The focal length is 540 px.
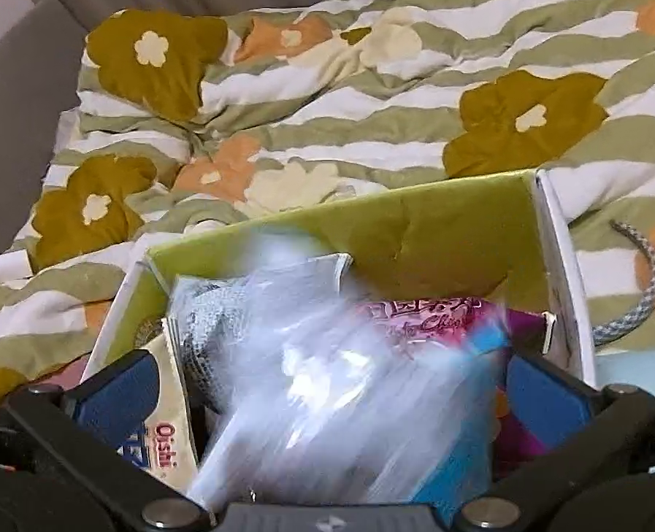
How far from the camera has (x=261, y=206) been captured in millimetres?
822

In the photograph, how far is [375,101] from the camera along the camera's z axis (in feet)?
2.849

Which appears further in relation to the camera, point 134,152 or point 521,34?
point 134,152

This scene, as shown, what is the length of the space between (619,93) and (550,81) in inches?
4.49

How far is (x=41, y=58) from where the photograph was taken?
122.8 cm

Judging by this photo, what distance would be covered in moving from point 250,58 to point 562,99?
24.74 inches

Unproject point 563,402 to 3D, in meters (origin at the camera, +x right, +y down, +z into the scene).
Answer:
(0.048, 0.029, 0.102)

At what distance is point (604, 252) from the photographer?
0.535 m

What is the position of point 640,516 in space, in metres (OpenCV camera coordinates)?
(0.037, 0.031, 0.052)

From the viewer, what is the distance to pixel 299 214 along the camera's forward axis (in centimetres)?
29.5

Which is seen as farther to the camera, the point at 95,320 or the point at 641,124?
the point at 95,320

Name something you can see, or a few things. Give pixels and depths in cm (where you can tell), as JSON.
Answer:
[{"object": "blurred white-and-blue snack bag", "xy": [342, 404]}, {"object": "green-lined cardboard box", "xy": [437, 222], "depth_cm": 27.6}]

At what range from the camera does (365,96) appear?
0.881 meters

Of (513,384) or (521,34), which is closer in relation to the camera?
(513,384)

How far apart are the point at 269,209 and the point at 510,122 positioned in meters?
0.373

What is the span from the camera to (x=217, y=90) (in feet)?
3.327

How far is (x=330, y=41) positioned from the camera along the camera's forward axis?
3.160 feet

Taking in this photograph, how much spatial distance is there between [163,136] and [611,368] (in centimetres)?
97.1
